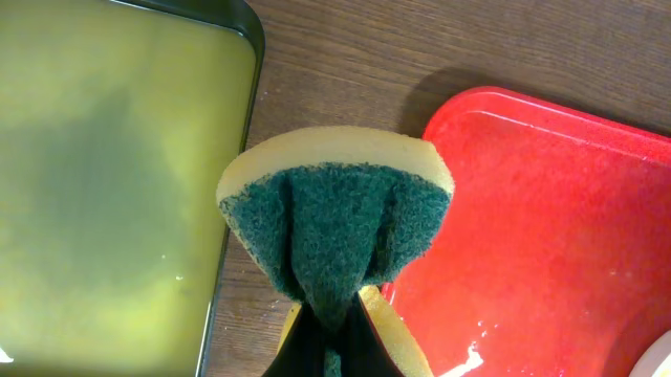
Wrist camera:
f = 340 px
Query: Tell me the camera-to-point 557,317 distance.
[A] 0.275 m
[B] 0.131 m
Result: A
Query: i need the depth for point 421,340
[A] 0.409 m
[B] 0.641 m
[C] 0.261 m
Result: C
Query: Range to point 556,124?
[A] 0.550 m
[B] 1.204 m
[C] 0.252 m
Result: C
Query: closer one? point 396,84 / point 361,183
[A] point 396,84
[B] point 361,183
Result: B
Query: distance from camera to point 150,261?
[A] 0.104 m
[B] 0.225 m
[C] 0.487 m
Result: B
